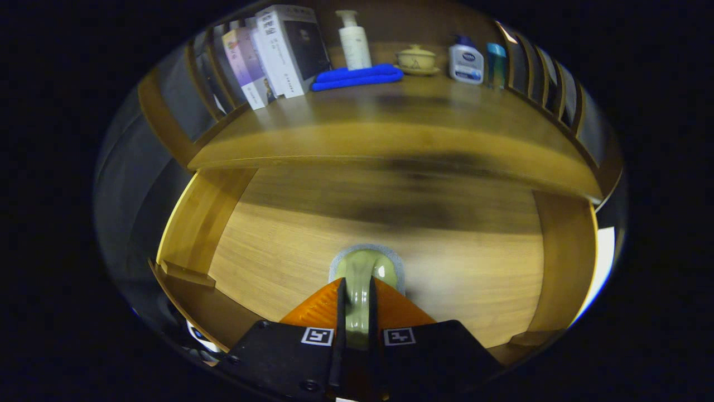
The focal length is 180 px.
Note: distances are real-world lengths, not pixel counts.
Between point <286, 277> and point <424, 96>, the distance is 27.9 cm.
Comparing how far point <416, 133> and point <466, 296> are from the camera, the nearer is point <416, 133>.
Point <286, 277> sits deeper in the scene than point <468, 283>, by 3.3 cm.
As far as I can tell, point <424, 96> is 16.0 cm from the camera.
Point <299, 202> has a depth from the camera of 23.3 cm.
Taking depth into account, point <416, 133> and point <299, 202> are 17.6 cm apart.
The camera is separated from point <384, 144> by 11.5 cm.
